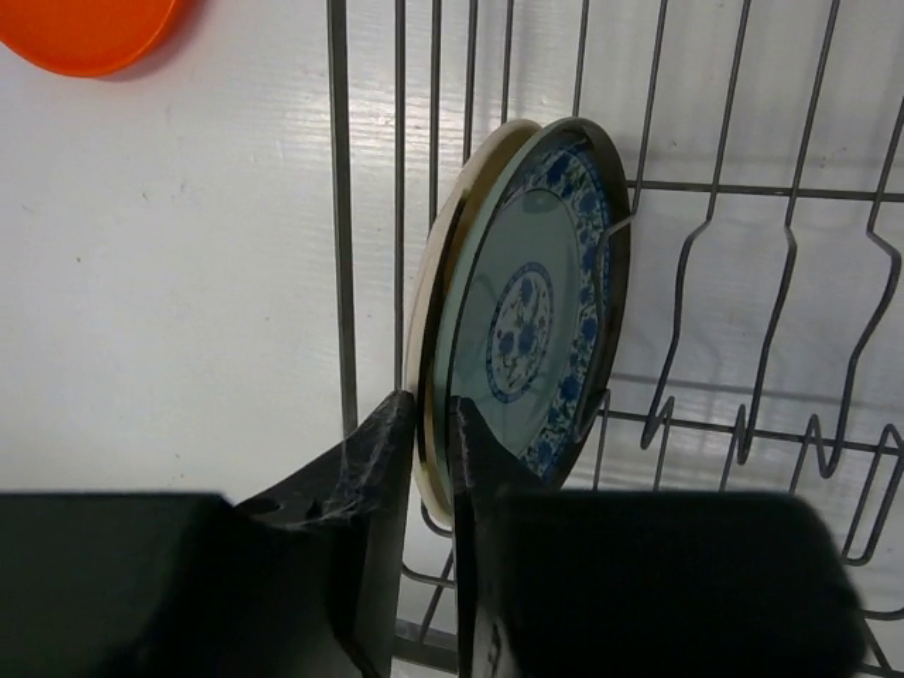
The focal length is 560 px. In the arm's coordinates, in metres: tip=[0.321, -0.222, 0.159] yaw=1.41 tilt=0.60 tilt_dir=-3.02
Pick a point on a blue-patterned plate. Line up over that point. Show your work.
Blue-patterned plate: pixel (530, 304)
Spot straight below the gripper: (429, 406)
Offset right in the picture ≈ 0.022 m
Offset up in the picture ≈ 0.015 m
Picture right, in the arm's axes = (cos(yaw), sin(yaw)) = (cos(1.41), sin(1.41)) = (0.160, 0.987)
Picture up, in the arm's axes = (-sin(yaw), cos(yaw)) = (-0.987, 0.160)
Move = offset right × picture right + offset up × picture up = 0.022 × (0.160, 0.987) + 0.015 × (-0.987, 0.160) = (-0.011, 0.024) m
Target = tip + move = (0.321, -0.222) + (-0.011, 0.024) = (0.310, -0.198) m
Length of the move = √((-0.011)² + 0.024²) = 0.026 m
Lined up before the move (within 0.02 m)? 0.026 ≥ 0.02, so no
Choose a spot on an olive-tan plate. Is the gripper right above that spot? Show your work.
Olive-tan plate: pixel (428, 290)
Spot straight below the gripper: (429, 406)
Offset right in the picture ≈ -0.001 m
Offset up in the picture ≈ 0.031 m
Picture right, in the arm's axes = (cos(yaw), sin(yaw)) = (cos(1.41), sin(1.41)) = (0.160, 0.987)
Picture up, in the arm's axes = (-sin(yaw), cos(yaw)) = (-0.987, 0.160)
Move = offset right × picture right + offset up × picture up = -0.001 × (0.160, 0.987) + 0.031 × (-0.987, 0.160) = (-0.031, 0.004) m
Target = tip + move = (0.321, -0.222) + (-0.031, 0.004) = (0.290, -0.218) m
Length of the move = √((-0.031)² + 0.004²) = 0.031 m
Lined up (within 0.02 m)? 0.031 ≥ 0.02, so no
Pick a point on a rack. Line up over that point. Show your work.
Rack: pixel (346, 212)
Spot straight below the gripper: (429, 406)
Offset right in the picture ≈ -0.080 m
Offset up in the picture ≈ 0.039 m
Picture right, in the arm's axes = (cos(yaw), sin(yaw)) = (cos(1.41), sin(1.41)) = (0.160, 0.987)
Picture up, in the arm's axes = (-sin(yaw), cos(yaw)) = (-0.987, 0.160)
Move = offset right × picture right + offset up × picture up = -0.080 × (0.160, 0.987) + 0.039 × (-0.987, 0.160) = (-0.051, -0.073) m
Target = tip + move = (0.321, -0.222) + (-0.051, -0.073) = (0.270, -0.295) m
Length of the move = √((-0.051)² + (-0.073)²) = 0.089 m
Lined up before the move (within 0.02 m)? 0.089 ≥ 0.02, so no
